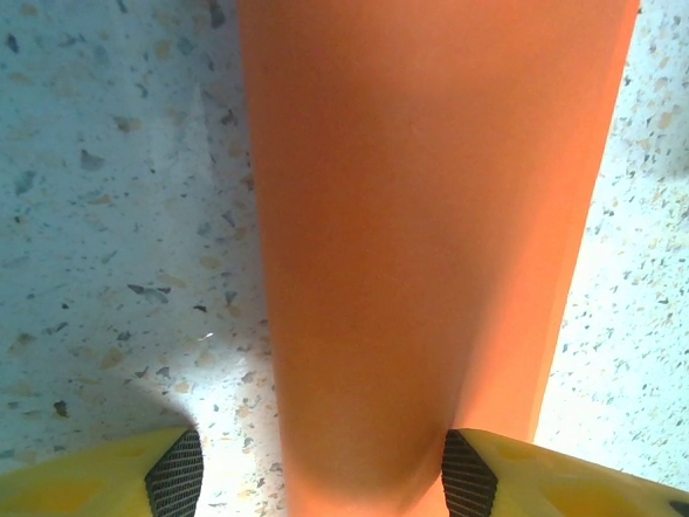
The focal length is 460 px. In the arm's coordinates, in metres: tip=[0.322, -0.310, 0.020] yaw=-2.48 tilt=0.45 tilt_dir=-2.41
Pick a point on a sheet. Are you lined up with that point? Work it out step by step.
Sheet: pixel (431, 211)
Going straight down, the gripper lands at: (318, 443)
Gap right in the image ≈ 0.020 m
Gap up in the image ≈ 0.047 m
Image right, in the arm's axes = (cos(yaw), sin(yaw)) = (cos(-2.48), sin(-2.48)) = (-0.789, -0.614)
Image up, in the arm's axes = (-sin(yaw), cos(yaw)) = (0.614, -0.789)
Move = gap right * image right + gap up * image up = 0.020 * (-0.789, -0.614) + 0.047 * (0.614, -0.789) = (0.013, -0.049) m
Goal = tip + move = (0.322, -0.310) + (0.013, -0.049) = (0.335, -0.359) m
Length of the move = sqrt(0.013^2 + (-0.049)^2) = 0.051 m
Lined up (within 0.02 m)? 0.051 >= 0.02, so no
